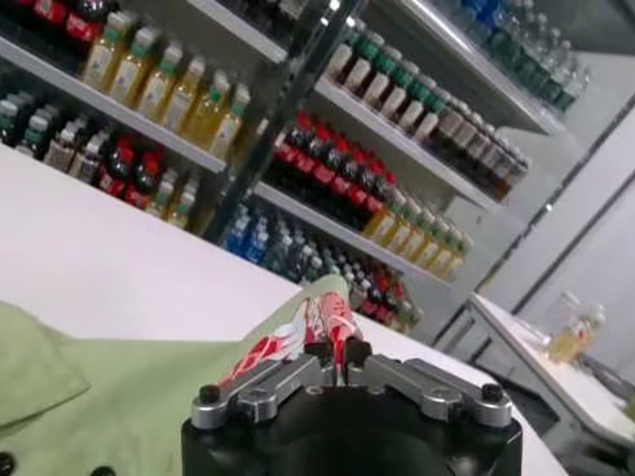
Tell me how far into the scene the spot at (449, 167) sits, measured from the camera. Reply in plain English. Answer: The camera sees the spot at (449, 167) at a depth of 1.50 m.
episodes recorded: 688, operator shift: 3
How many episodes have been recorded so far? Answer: So far, 688 episodes have been recorded.
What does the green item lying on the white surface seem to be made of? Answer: It seems to be made of fabric.
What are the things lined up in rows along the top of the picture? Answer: They are bottles of drinks on shelves.
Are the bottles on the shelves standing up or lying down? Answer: Standing upright
